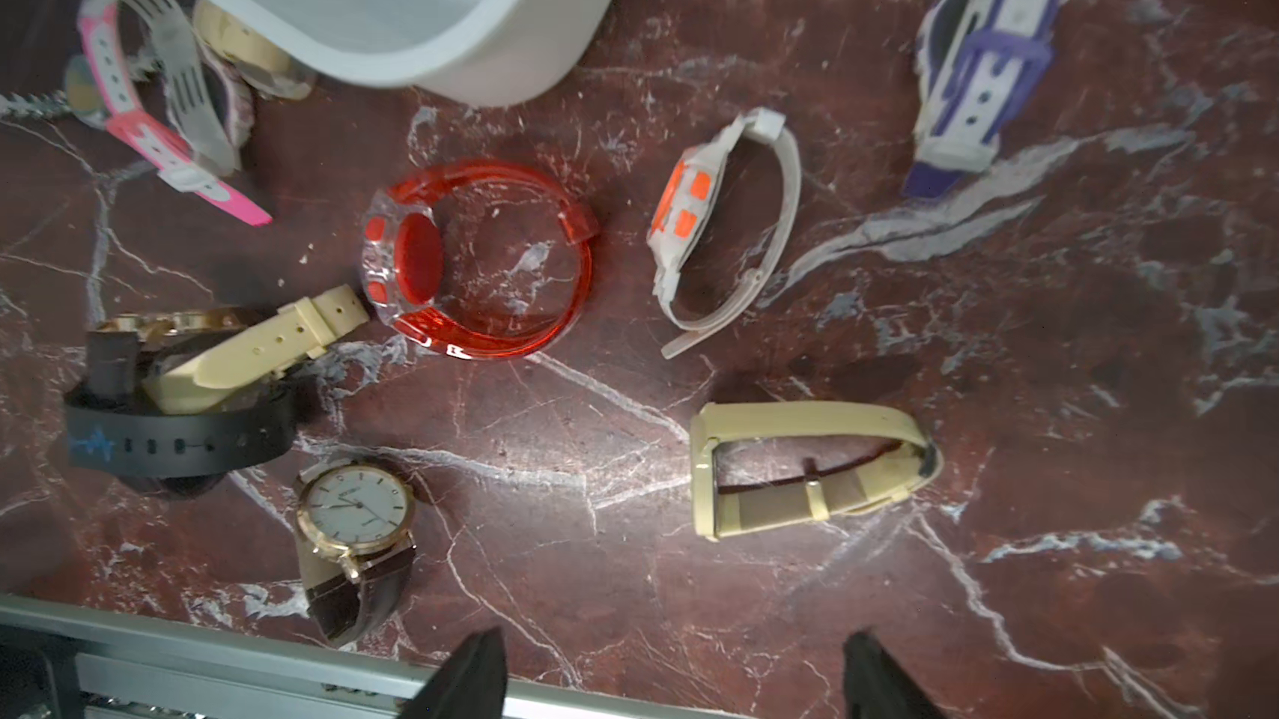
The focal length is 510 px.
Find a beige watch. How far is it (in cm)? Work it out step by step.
Position in the image: (880, 481)
Edges: (692, 473), (941, 465)
Apparent size = sqrt((941 - 692)^2 + (473 - 465)^2) = 249 px
Real size ≈ 7.7 cm
Distance = focal length * real size / apparent size = 510 * 7.7 / 249 = 15.8 cm
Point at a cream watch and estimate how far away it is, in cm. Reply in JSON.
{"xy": [356, 500], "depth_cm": 19.7}
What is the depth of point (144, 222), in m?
0.222
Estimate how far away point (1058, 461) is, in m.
0.166
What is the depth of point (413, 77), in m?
0.121
